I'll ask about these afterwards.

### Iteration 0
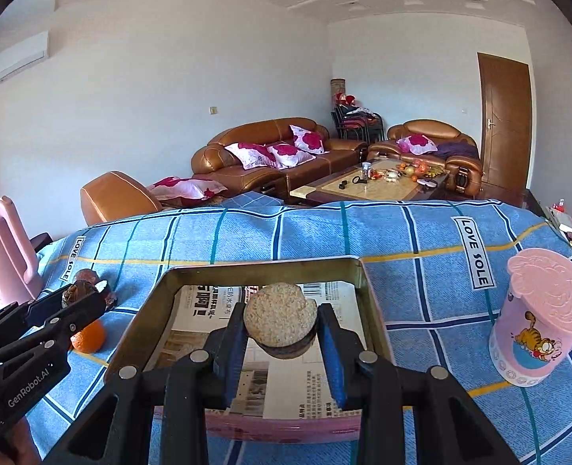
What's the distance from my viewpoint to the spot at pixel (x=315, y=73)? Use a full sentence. The camera is separated from the spot at pixel (x=315, y=73) by 342.9cm.
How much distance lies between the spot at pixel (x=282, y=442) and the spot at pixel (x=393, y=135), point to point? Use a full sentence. distance from the spot at pixel (x=282, y=442) to the spot at pixel (x=393, y=135) is roughly 382.9cm
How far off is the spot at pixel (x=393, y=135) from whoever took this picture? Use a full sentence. The camera is separated from the spot at pixel (x=393, y=135) by 320.4cm.
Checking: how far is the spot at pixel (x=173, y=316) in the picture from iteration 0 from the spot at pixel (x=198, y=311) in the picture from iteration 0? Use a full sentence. The spot at pixel (x=198, y=311) in the picture from iteration 0 lies at a distance from the spot at pixel (x=173, y=316) in the picture from iteration 0 of about 3.0cm.

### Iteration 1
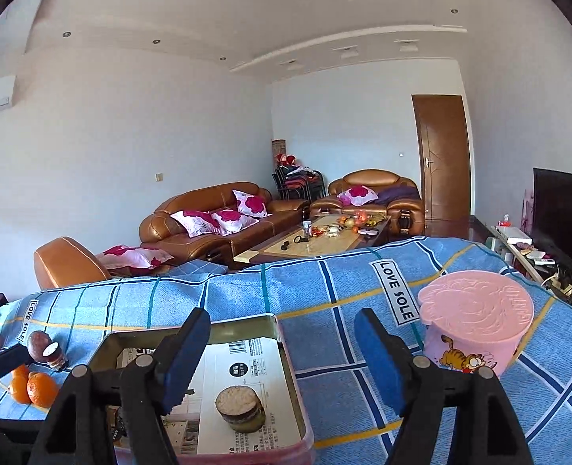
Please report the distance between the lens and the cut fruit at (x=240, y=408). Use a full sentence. The camera is separated from the cut fruit at (x=240, y=408) by 14.0cm.
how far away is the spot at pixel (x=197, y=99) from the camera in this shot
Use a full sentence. Seen from the camera, the spot at pixel (x=197, y=99) lies at a depth of 286.8cm.

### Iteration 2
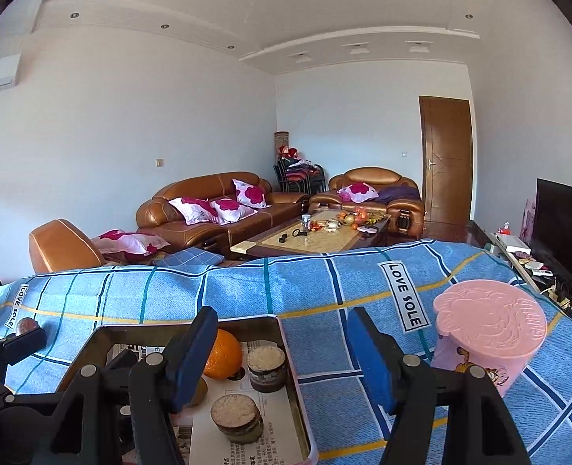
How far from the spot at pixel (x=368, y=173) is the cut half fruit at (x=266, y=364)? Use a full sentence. The distance from the cut half fruit at (x=266, y=364) to the spot at pixel (x=368, y=173) is 372.7cm.

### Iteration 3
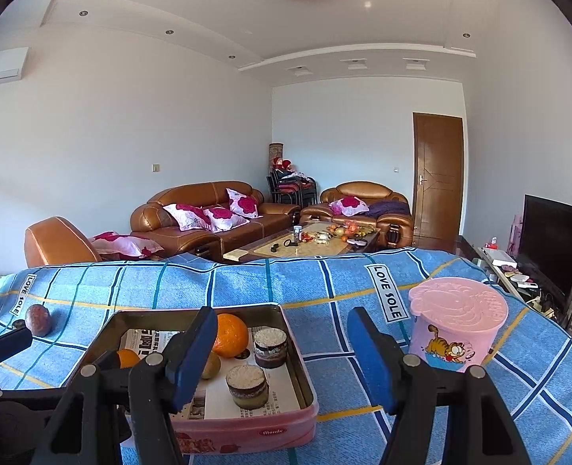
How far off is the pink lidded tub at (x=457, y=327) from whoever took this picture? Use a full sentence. The pink lidded tub at (x=457, y=327) lies at roughly 14.7cm from the camera.
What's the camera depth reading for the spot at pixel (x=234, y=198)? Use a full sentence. The spot at pixel (x=234, y=198) appears at a camera distance of 306.0cm.

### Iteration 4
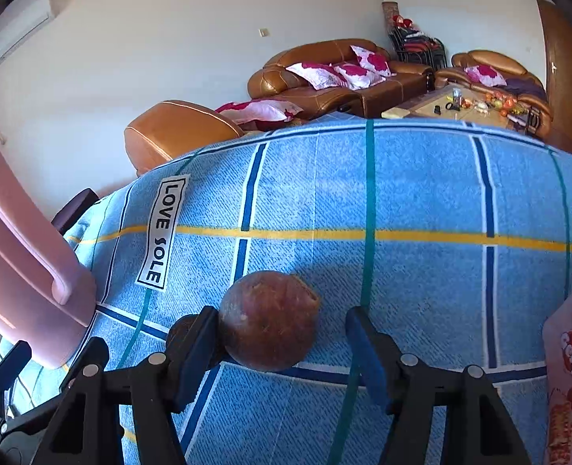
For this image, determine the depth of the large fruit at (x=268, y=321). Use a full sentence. In camera coordinates, the large fruit at (x=268, y=321) has a depth of 9.6cm.
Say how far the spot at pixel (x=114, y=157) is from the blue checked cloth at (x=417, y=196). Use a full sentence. The estimated distance from the blue checked cloth at (x=417, y=196) to the spot at pixel (x=114, y=157) is 214.8cm.
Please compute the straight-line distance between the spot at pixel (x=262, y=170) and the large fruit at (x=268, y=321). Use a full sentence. From the spot at pixel (x=262, y=170) to the large fruit at (x=268, y=321) it is 10.8cm.

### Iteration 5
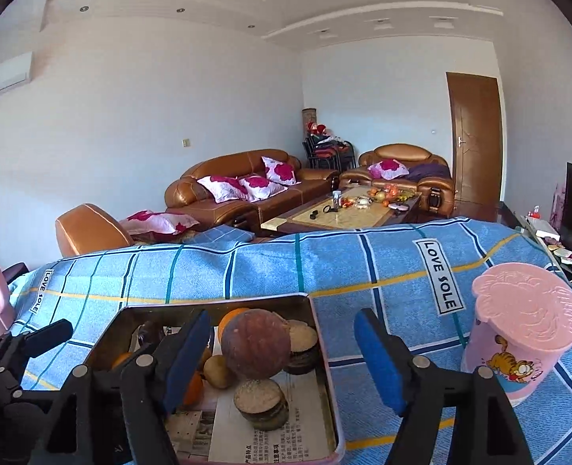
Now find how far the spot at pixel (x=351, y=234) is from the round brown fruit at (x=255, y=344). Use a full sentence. As the crow flies, the round brown fruit at (x=255, y=344) to the spot at pixel (x=351, y=234) is 18.8cm.
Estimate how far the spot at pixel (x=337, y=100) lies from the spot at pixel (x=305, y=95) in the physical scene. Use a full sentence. Going straight from the spot at pixel (x=305, y=95) to the spot at pixel (x=337, y=100) covers 65.2cm.
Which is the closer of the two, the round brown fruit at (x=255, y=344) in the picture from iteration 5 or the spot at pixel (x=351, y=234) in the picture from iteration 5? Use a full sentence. Of the two, the round brown fruit at (x=255, y=344) in the picture from iteration 5 and the spot at pixel (x=351, y=234) in the picture from iteration 5, the one nearest the camera is the round brown fruit at (x=255, y=344) in the picture from iteration 5.
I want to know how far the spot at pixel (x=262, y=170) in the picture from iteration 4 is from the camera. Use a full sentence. The photo places the spot at pixel (x=262, y=170) in the picture from iteration 4 at a depth of 16.7cm.
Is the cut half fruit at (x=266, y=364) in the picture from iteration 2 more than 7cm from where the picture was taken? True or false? true
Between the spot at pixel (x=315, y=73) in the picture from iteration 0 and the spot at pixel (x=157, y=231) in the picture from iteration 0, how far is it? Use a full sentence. A string stretched from the spot at pixel (x=157, y=231) in the picture from iteration 0 to the spot at pixel (x=315, y=73) in the picture from iteration 0 would measure 415.1cm.
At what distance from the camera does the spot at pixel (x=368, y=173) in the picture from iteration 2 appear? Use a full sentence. The photo places the spot at pixel (x=368, y=173) in the picture from iteration 2 at a depth of 352.9cm.
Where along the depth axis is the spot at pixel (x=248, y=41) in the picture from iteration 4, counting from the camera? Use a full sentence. The z-distance from the camera to the spot at pixel (x=248, y=41) in the picture from iteration 4 is 177.2cm.
